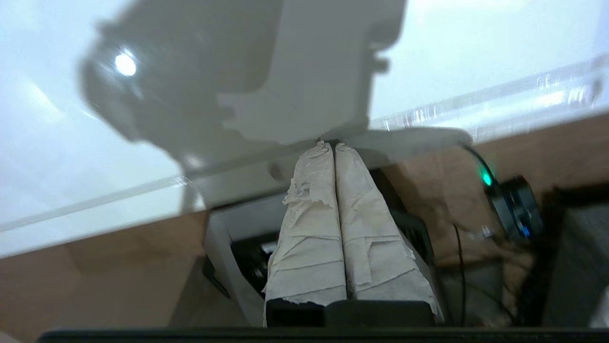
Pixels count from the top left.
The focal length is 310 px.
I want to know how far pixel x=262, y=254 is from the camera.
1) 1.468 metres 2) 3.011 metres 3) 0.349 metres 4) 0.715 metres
4)
